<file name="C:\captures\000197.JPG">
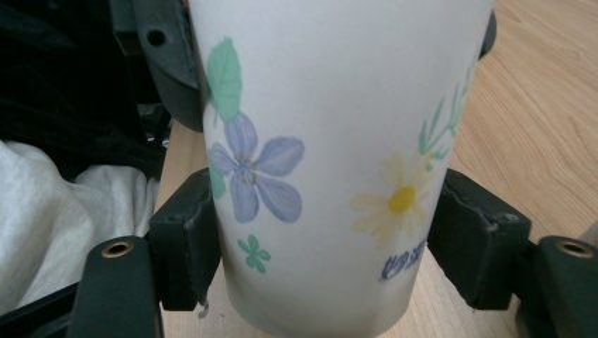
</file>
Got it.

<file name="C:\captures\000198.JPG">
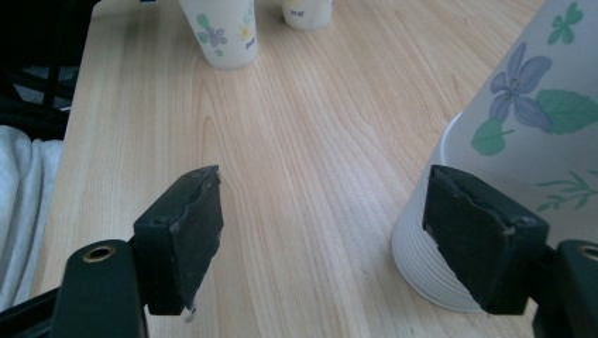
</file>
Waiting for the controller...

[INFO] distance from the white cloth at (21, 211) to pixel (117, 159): 70 mm
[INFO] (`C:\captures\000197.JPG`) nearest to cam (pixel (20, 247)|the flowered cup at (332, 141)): the flowered cup at (332, 141)
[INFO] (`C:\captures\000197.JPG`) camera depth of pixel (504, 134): 247 mm
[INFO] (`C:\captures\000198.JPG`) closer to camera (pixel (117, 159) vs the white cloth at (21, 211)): the white cloth at (21, 211)
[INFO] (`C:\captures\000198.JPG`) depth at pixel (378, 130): 250 mm
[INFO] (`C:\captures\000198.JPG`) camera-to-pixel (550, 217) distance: 87 mm
